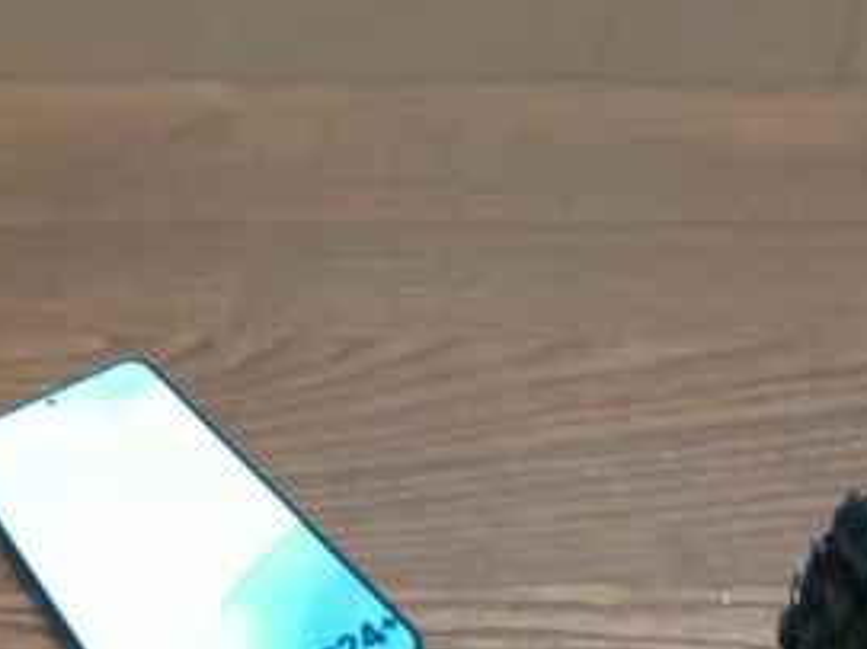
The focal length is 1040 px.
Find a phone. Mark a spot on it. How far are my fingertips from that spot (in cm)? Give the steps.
Where the fingertips would meet: pixel (315, 577), depth: about 9.5 cm
Phone: pixel (241, 644), depth: about 27.1 cm
Forward = object depth - fingertip depth = 27.1 - 9.5 = 17.6 cm
Right of the fingertips: about -2.1 cm
Down from the fingertips: about 8.0 cm
Straight-line distance = sqrt(forward^2 + right^2 + down^2) = sqrt(17.6^2 + (-2.1)^2 + 8.0^2) = 19.4 cm
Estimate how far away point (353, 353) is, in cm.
39.3
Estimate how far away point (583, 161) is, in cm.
53.0
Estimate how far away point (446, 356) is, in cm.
39.1
